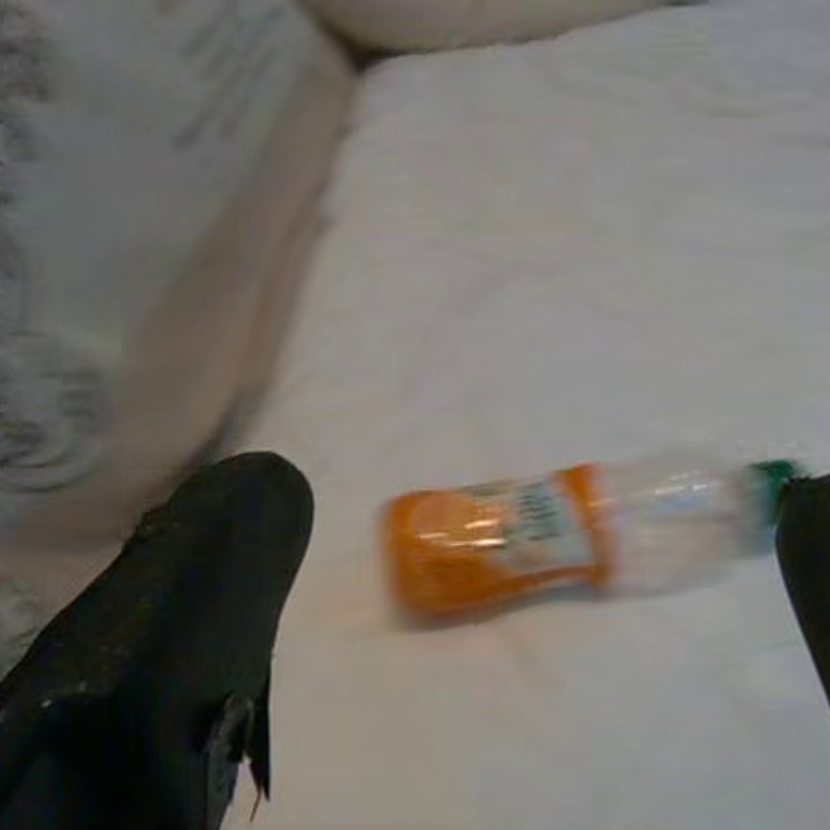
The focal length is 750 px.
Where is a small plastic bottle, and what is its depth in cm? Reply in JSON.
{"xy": [577, 533], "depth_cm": 31.6}
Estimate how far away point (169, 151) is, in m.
0.516
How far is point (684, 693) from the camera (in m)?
0.311
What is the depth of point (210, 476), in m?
0.090
